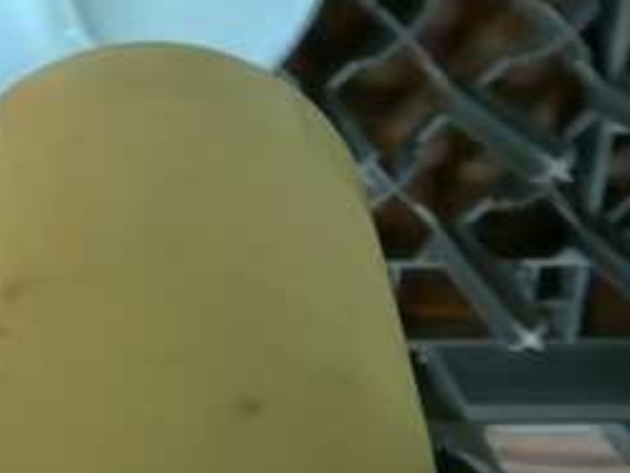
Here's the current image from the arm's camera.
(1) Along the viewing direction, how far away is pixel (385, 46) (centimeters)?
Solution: Approx. 30.3 centimeters.
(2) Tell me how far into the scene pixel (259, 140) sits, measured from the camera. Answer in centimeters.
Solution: Approx. 10.1 centimeters.
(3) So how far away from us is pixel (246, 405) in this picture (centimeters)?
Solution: Approx. 7.2 centimeters.
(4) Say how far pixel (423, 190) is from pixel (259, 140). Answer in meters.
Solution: Approx. 0.231 meters.
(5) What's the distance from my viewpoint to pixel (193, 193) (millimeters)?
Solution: Approx. 89 millimeters.
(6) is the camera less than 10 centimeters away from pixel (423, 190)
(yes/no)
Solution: No.
